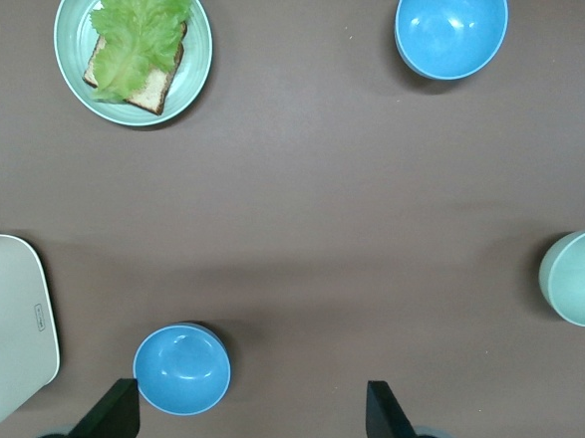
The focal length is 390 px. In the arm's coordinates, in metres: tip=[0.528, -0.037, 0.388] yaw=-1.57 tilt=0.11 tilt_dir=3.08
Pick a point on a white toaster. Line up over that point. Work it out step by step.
White toaster: at (7, 333)
Going straight down, the gripper lands at: (273, 231)
Offset right in the picture ~ -0.325 m
Offset up in the picture ~ -0.100 m
Picture right, in the arm's axes = (cos(yaw), sin(yaw)) = (cos(-1.57), sin(-1.57)) = (0.001, -1.000)
Picture up, in the arm's axes = (-sin(yaw), cos(yaw)) = (1.000, 0.001)
Move = offset right * picture right + offset up * picture up = -0.325 * (0.001, -1.000) + (-0.100) * (1.000, 0.001) = (-0.100, 0.325) m
Target = tip + move = (0.528, -0.037) + (-0.100, 0.325) = (0.428, 0.288) m
Distance to move = sqrt((-0.100)**2 + 0.325**2) = 0.340 m
Lined up to begin with (within 0.02 m)? 0.340 >= 0.02, so no
